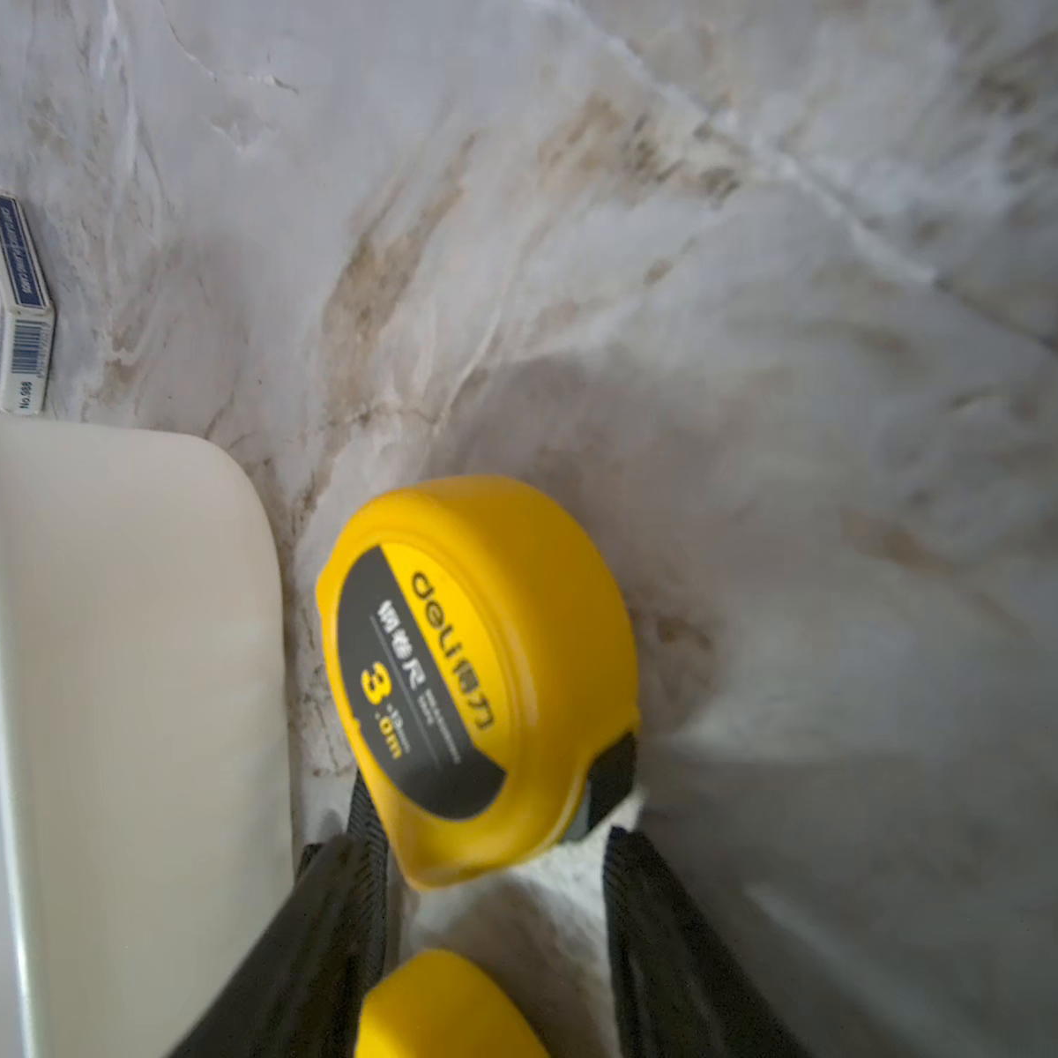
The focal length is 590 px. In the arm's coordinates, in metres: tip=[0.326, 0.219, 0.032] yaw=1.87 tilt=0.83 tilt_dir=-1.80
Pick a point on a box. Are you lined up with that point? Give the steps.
Box: at (4, 277)
Going straight down, the gripper lands at: (492, 864)
Offset right in the picture ≈ -0.315 m
Offset up in the picture ≈ 0.144 m
Picture right, in the arm's axes = (cos(yaw), sin(yaw)) = (cos(1.87), sin(1.87)) = (-0.295, 0.956)
Picture up, in the arm's axes = (-sin(yaw), cos(yaw)) = (-0.956, -0.295)
Move = offset right × picture right + offset up × picture up = -0.315 × (-0.295, 0.956) + 0.144 × (-0.956, -0.295) = (-0.045, -0.344) m
Target = tip + move = (0.326, 0.219) + (-0.045, -0.344) = (0.281, -0.125) m
Length of the move = √((-0.045)² + (-0.344)²) = 0.347 m
Lined up (within 0.02 m)? 0.347 ≥ 0.02, so no
